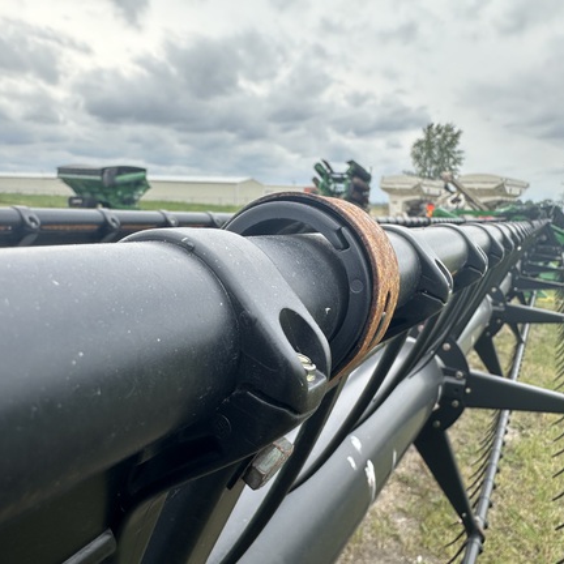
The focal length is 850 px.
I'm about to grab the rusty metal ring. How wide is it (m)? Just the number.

0.125

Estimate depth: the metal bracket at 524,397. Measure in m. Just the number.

1.542

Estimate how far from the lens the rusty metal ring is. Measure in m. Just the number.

0.634

